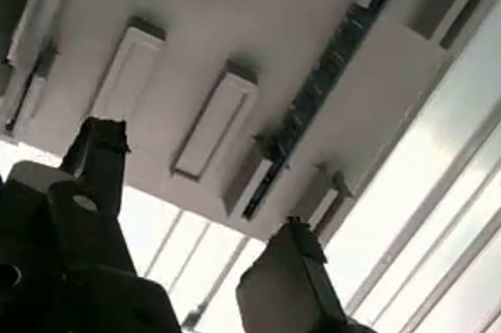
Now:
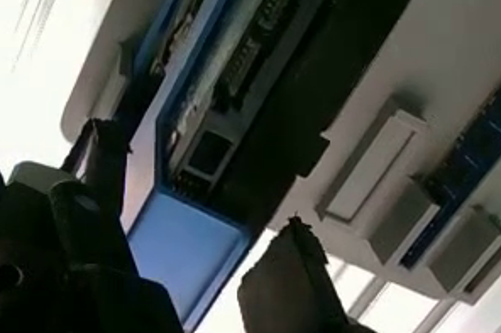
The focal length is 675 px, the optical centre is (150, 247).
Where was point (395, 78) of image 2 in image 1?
[226, 47]
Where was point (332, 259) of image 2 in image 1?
[196, 216]
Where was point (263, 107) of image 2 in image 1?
out of view
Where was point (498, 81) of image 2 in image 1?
[322, 47]
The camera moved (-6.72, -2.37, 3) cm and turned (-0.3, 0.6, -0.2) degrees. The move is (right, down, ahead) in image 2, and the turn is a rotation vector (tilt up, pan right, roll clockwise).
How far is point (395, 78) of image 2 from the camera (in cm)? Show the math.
Same point in image 1: (226, 47)
Lens distortion: small
Without the rotation = (226, 47) rotated by (0.3, -0.6, 0.2) degrees = (220, 44)
Parallax in x = 220 - 395 = -175 px
Pixels from centre = 220 - 150 = 70 px
Depth = (focal length * move right - pixels from centre * move ahead) / parallax = (675 * (-6.72) - 70 * 3) / (-175) = (-4536 - 210) / (-175) = -4746 / (-175) = 27.1 cm
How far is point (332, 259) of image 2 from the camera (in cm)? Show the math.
Same point in image 1: (196, 216)
Lens distortion: small
Without the rotation = (196, 216) rotated by (0.3, -0.6, 0.2) degrees = (189, 213)
Parallax in x = 189 - 332 = -143 px
Pixels from centre = 189 - 150 = 39 px
Depth = (focal length * move right - pixels from centre * move ahead) / parallax = (675 * (-6.72) - 39 * 3) / (-143) = (-4536 - 117) / (-143) = -4653 / (-143) = 32.5 cm
